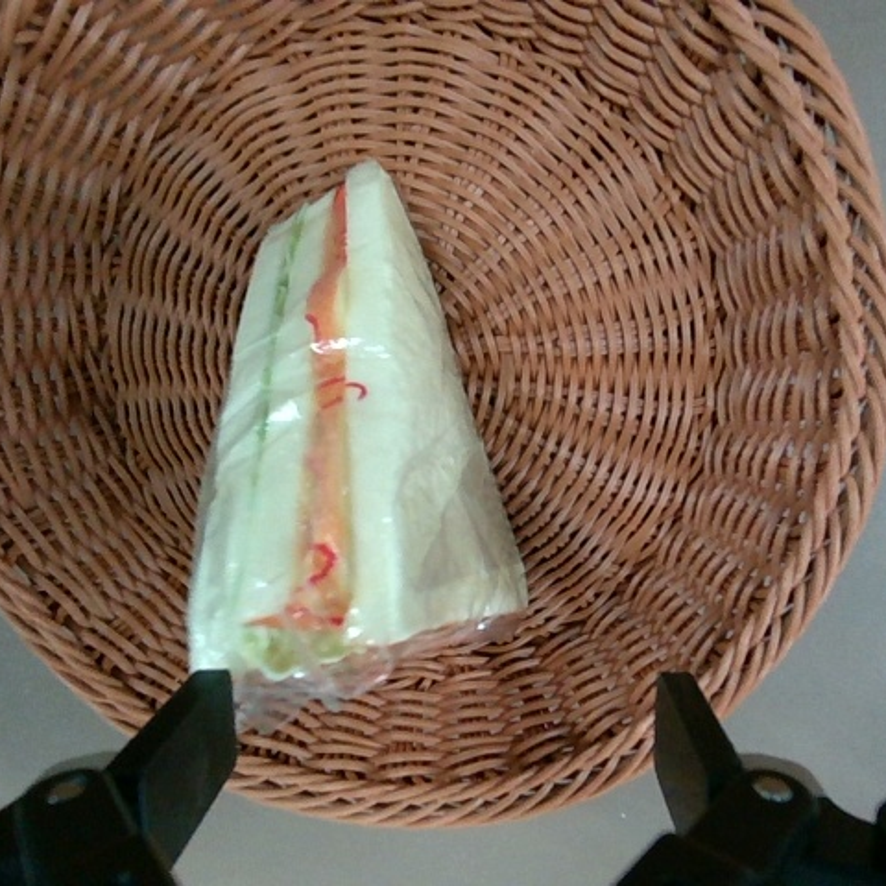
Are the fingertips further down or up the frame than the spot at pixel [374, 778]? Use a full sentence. The fingertips are further up in the frame.
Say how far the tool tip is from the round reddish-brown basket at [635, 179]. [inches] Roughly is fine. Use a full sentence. Right now, the round reddish-brown basket is 6 inches from the gripper tips.
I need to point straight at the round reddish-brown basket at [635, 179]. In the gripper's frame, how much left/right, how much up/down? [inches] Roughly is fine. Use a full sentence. The sideways and vertical offset from the gripper's axis to the round reddish-brown basket at [635, 179] is 2 inches to the right and 5 inches up.
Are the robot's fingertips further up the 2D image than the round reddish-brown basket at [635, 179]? No.
